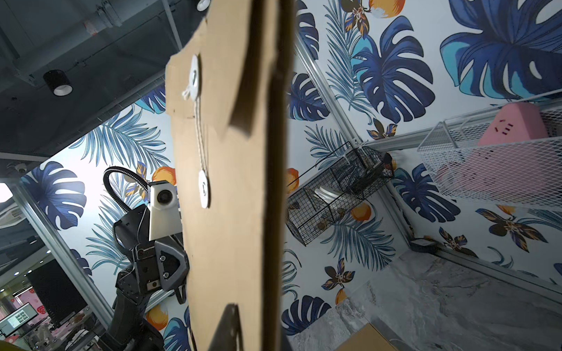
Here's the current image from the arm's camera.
Input: From the camera, how far is the spot at pixel column 481, row 53? Round it.
Output: 0.45 m
Input: From the camera, how far is the spot at pixel column 261, row 281? Round it.
Output: 0.07 m
Input: From the camera, how far is the spot at pixel column 511, row 347? Round it.
Output: 0.53 m
Input: From the camera, how far is the spot at pixel column 524, row 30? Round it.
Output: 0.40 m
Input: From the camera, how far is the spot at pixel column 321, row 107? Round it.
Output: 0.90 m
